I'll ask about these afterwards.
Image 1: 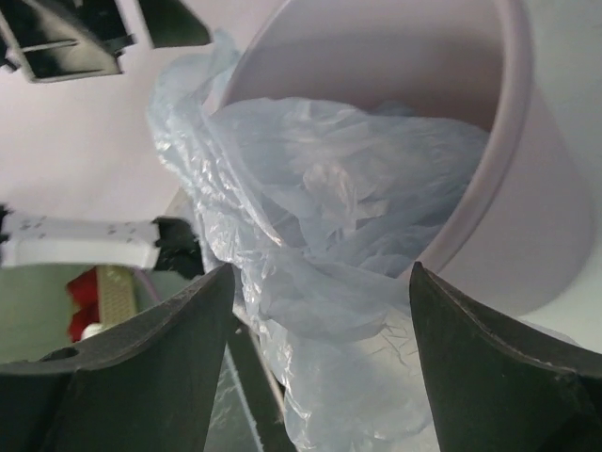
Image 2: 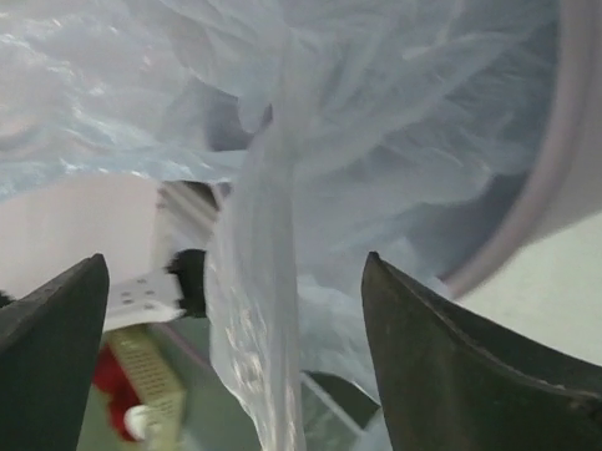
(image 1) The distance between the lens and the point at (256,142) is 23.6 cm.
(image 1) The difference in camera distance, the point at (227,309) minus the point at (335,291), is -2.4 cm.
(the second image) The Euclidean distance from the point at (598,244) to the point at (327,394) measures 38.7 cm.
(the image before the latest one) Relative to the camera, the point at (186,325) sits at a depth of 9.9 cm.
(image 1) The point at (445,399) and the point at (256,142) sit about 17.4 cm from each other.
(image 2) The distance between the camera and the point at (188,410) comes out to 101.6 cm.
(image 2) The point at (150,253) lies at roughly 103.5 cm from the camera.
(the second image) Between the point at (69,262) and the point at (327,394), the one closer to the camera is the point at (327,394).
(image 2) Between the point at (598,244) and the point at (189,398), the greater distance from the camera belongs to the point at (189,398).
